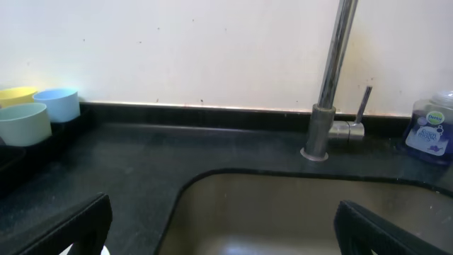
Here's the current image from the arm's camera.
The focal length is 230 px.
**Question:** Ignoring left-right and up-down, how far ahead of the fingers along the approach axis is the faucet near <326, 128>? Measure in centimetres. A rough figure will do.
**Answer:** 27 centimetres forward.

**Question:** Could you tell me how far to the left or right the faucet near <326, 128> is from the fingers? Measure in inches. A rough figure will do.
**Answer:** Maybe 6 inches right.

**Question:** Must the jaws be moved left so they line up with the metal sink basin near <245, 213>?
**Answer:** No

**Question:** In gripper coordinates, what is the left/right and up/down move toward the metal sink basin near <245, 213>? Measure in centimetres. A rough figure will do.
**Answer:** It's 2 centimetres right and 17 centimetres down.

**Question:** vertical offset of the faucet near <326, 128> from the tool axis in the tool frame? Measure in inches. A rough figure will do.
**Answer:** Move 4 inches down.

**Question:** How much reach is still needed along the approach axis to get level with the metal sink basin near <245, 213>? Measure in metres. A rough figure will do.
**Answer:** 0.14 metres.

